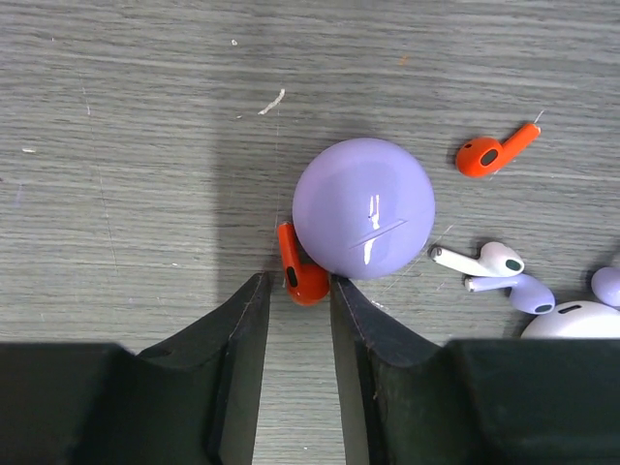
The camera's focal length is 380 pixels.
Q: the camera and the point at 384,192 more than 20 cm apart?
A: no
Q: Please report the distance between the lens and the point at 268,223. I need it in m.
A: Estimated at 0.145 m.
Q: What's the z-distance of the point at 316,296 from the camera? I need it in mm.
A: Its depth is about 143 mm.
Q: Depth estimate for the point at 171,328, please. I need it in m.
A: Looks like 0.155 m.
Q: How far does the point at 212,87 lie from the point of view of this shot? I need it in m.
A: About 0.131 m from the camera.
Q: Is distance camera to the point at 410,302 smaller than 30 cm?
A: yes
